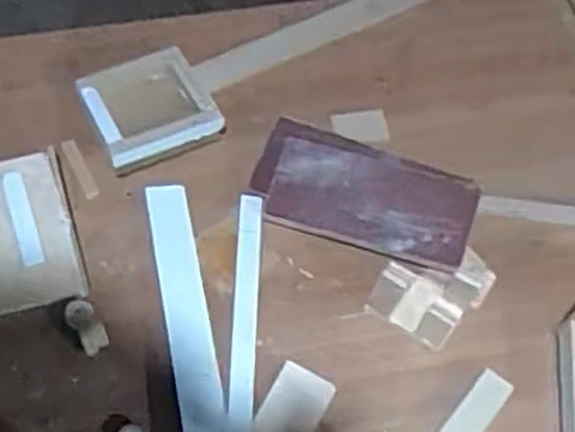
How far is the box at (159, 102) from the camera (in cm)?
90.8
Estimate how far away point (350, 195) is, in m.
0.838
